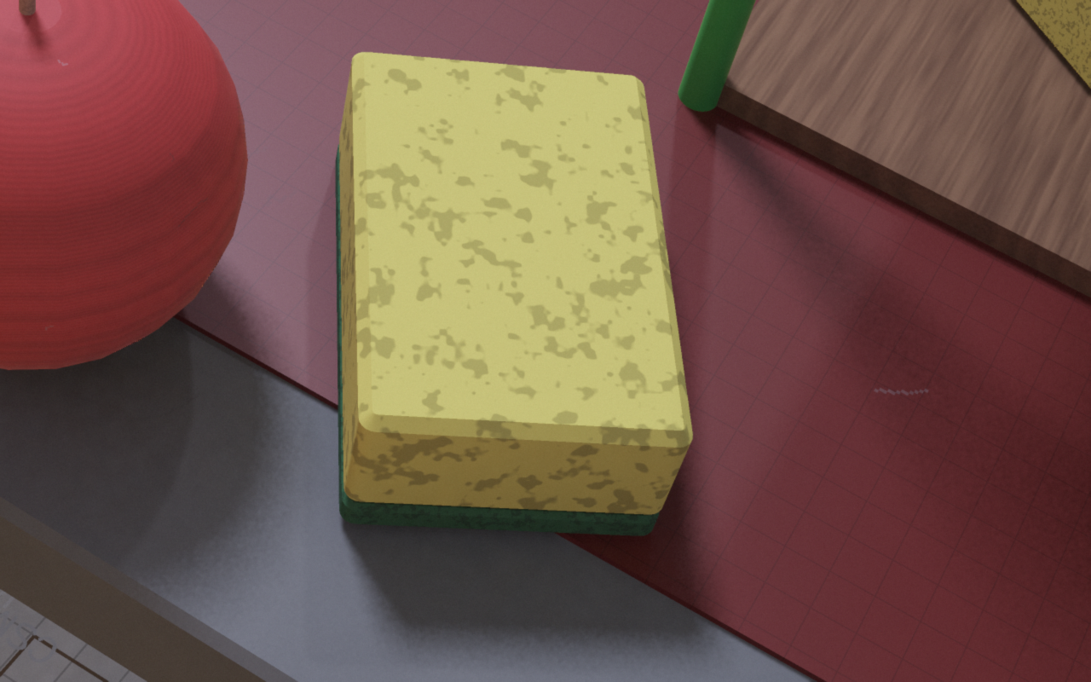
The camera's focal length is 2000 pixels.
Q: Estimate the distance between the camera and the sponge near x=503, y=301.
[A] 7.2 inches
[B] 13.3 inches
[C] 24.4 inches
[D] 44.9 inches
A: [B]
Q: How far from the sponge near x=503, y=301 is the point at x=420, y=14?
[A] 4.1 inches
[B] 6.5 inches
A: [A]
Q: In terms of distance to the camera, which is greater: the point at x=1059, y=51 or the point at x=210, y=243?
[A] the point at x=1059, y=51
[B] the point at x=210, y=243
A: [A]
Q: Is it the case that the point at x=932, y=198 lies farther from the camera than the point at x=358, y=456?
[A] Yes
[B] No
A: [A]
Q: Kindly provide the distance between the point at x=142, y=557 and the point at x=358, y=456.
[A] 1.6 inches
[B] 0.3 inches
[C] 0.7 inches
[D] 3.4 inches
A: [A]
Q: what's the real distance the point at x=932, y=198 to the point at x=1059, y=51
[A] 0.8 inches
[B] 1.3 inches
[C] 2.2 inches
A: [C]
Q: So how far away from us is the point at x=420, y=14 in this picture?
[A] 45.0 inches
[B] 16.5 inches
[C] 27.3 inches
[D] 10.0 inches
A: [B]
Q: What is the distance between the camera and the point at x=142, y=557?
[A] 13.0 inches
[B] 22.2 inches
A: [A]
